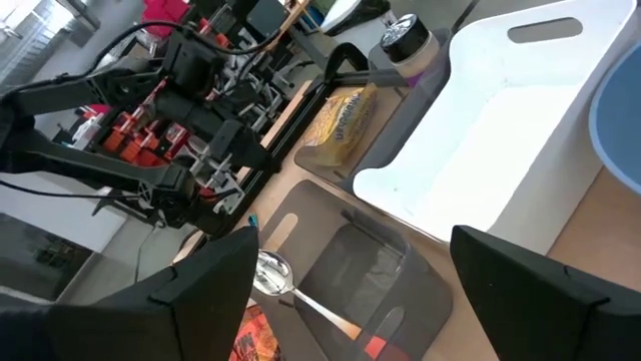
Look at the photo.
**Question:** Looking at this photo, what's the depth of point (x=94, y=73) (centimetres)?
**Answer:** Close to 44.4 centimetres.

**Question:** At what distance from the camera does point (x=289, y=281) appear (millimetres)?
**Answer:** Roughly 339 millimetres from the viewpoint.

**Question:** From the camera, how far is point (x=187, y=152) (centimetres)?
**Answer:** I'd estimate 217.5 centimetres.

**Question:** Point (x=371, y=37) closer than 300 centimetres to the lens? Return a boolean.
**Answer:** true

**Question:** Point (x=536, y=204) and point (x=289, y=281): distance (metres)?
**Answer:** About 0.237 metres apart.

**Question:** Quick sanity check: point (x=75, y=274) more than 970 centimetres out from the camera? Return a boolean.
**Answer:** false

